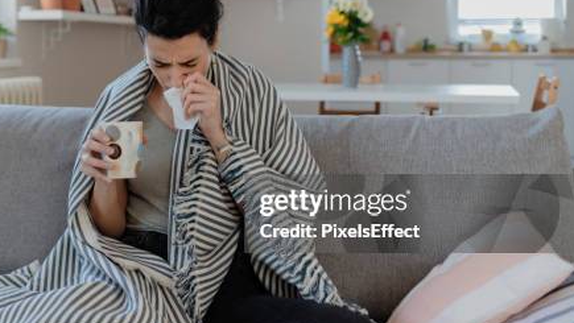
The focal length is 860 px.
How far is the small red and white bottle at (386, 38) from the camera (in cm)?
700.0
